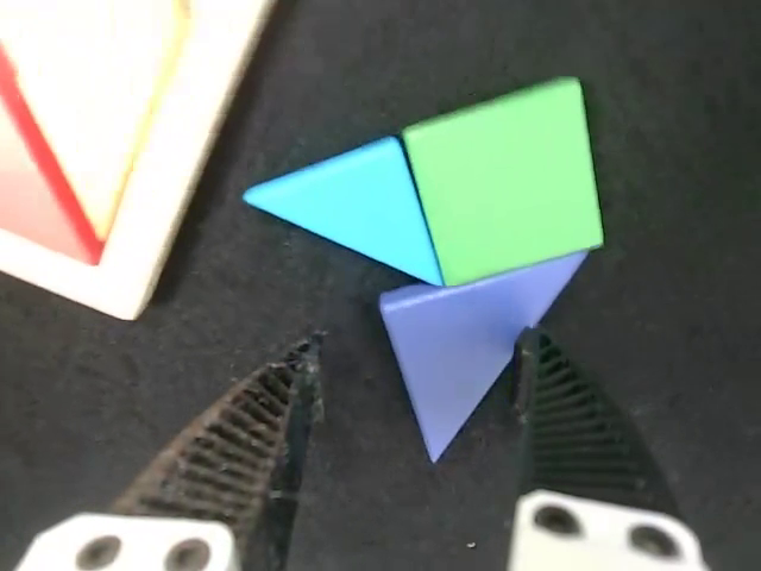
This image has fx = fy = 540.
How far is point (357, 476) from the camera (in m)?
0.154
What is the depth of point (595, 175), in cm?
12.2
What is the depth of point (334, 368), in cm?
14.0
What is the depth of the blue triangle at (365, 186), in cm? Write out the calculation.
Physical span ≈ 2.5 cm
Edge pixels: (341, 244), (387, 137)
Span in pixels = √((387 − 341)² + (244 − 137)²) = 116 px
Depth = focal length × physical span ÷ span in pixels = 540 × 2.5 ÷ 116 = 11.6 cm
